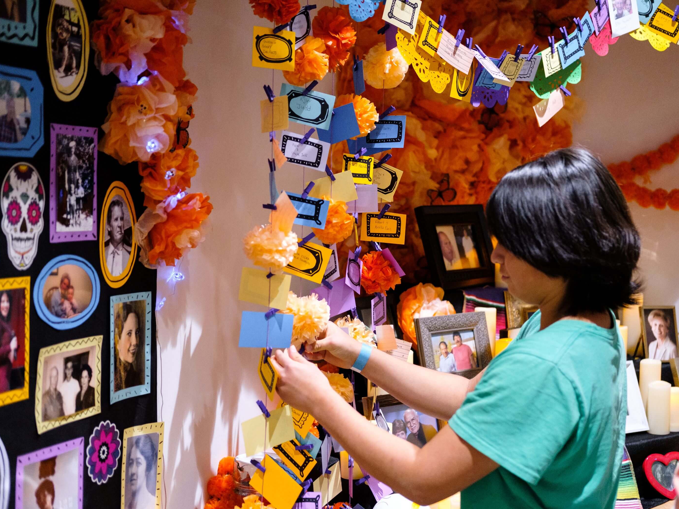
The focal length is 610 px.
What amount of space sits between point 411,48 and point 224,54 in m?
0.44

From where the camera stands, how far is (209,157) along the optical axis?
4.50ft

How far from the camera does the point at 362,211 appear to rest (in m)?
1.50

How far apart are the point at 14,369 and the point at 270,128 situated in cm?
63

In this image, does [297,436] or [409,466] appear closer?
[409,466]

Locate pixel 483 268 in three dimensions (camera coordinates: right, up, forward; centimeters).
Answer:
(50, -5, 211)

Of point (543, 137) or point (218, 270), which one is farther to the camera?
point (543, 137)

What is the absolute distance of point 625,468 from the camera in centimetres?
183

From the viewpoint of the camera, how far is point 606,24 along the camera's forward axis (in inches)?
63.9

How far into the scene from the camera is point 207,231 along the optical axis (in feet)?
4.11

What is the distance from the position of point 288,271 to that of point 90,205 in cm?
42

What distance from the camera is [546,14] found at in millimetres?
2287

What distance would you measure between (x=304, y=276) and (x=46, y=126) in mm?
587

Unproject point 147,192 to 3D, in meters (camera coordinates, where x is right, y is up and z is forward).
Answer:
(-0.36, 0.12, 1.14)

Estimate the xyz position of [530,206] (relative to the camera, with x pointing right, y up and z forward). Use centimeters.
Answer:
(28, 7, 89)

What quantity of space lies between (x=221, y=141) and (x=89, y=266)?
473 millimetres

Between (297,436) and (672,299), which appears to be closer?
(297,436)

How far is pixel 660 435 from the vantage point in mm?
2017

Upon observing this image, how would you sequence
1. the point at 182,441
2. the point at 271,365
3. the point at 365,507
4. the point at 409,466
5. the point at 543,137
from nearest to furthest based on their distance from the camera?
1. the point at 409,466
2. the point at 271,365
3. the point at 182,441
4. the point at 365,507
5. the point at 543,137

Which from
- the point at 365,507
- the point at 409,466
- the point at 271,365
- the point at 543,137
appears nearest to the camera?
the point at 409,466

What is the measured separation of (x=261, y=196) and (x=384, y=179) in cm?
32

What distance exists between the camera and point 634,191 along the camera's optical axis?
8.11ft

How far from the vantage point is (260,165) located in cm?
155
